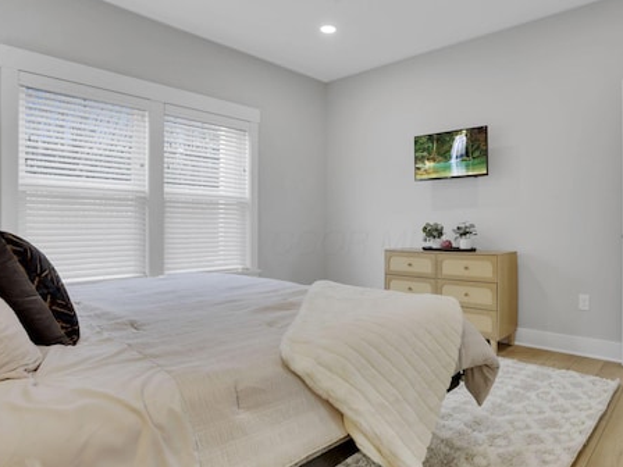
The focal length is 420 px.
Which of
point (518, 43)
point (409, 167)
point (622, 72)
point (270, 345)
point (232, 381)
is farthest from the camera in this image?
point (409, 167)

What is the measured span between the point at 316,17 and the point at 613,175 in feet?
8.65

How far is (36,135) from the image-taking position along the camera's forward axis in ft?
10.3

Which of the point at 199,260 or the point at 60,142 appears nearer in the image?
the point at 60,142

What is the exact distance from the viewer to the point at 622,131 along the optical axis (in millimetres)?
2823

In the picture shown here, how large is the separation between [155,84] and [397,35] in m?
2.11

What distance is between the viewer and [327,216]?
16.4 feet

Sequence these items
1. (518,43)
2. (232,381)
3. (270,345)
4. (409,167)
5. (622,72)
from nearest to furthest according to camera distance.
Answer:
(232,381) < (270,345) < (622,72) < (518,43) < (409,167)

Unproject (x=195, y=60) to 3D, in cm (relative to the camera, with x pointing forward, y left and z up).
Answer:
(388, 100, 153)

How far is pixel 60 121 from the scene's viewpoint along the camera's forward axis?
3221mm

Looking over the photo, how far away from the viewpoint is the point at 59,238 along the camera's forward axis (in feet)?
10.5

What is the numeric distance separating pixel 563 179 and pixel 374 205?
1907 mm

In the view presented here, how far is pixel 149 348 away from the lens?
51.8 inches

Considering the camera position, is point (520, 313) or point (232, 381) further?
point (520, 313)

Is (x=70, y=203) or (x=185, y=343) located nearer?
(x=185, y=343)

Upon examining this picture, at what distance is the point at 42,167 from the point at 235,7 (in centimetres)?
183

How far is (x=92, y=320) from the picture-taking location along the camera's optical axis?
1742 mm

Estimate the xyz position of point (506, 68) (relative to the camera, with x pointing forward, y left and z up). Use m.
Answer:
(3.50, -1.71, 1.43)

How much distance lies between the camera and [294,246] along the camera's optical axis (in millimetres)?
4675

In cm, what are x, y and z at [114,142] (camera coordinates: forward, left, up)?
(345, 150, 70)

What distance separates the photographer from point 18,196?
3039 millimetres

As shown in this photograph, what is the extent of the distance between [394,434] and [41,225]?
292 cm

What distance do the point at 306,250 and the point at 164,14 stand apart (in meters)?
2.58
